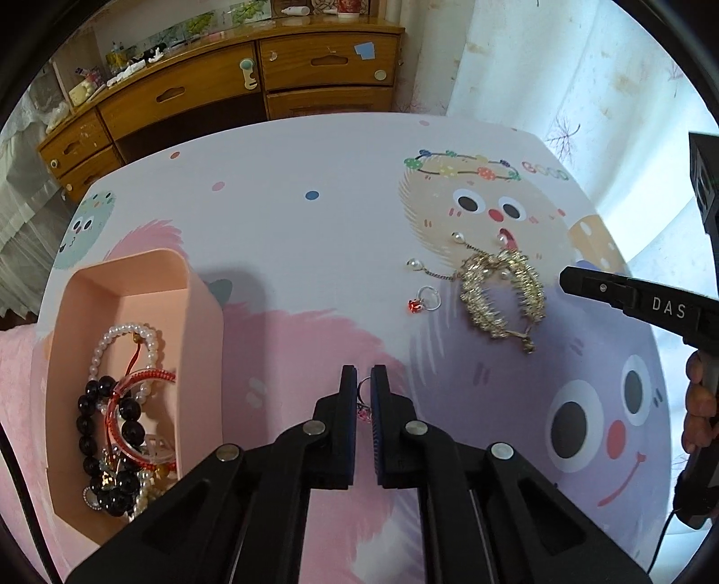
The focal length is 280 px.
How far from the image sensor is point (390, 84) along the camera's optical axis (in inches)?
21.62

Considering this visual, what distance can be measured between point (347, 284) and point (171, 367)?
0.124 meters

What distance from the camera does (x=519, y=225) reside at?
0.205 meters

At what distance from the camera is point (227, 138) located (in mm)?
243

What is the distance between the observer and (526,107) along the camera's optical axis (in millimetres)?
284

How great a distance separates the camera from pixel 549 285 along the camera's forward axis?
180mm

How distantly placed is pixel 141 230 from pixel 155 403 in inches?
6.20

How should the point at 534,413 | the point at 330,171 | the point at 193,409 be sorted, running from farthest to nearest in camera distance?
the point at 330,171
the point at 534,413
the point at 193,409

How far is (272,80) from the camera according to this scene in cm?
48.9

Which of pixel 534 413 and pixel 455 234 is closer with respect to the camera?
pixel 534 413

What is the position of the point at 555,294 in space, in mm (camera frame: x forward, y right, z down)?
(177, 155, -8)

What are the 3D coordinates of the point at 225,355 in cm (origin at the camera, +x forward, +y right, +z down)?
(14.9, -7.9, 3.0)

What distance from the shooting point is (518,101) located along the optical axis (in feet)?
0.941

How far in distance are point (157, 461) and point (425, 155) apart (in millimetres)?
320

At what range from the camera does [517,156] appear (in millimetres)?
257

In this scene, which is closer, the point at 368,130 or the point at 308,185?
the point at 308,185

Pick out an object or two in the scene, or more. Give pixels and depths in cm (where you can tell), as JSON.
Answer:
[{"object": "pink tray", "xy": [202, 315], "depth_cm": 12.8}, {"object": "pink stone", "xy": [364, 397]}, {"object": "table", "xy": [291, 234], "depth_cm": 18.6}, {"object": "wooden dresser", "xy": [286, 84], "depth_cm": 50.9}, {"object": "red stone", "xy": [425, 302], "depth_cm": 16.9}]

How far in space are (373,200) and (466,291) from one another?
0.098 m
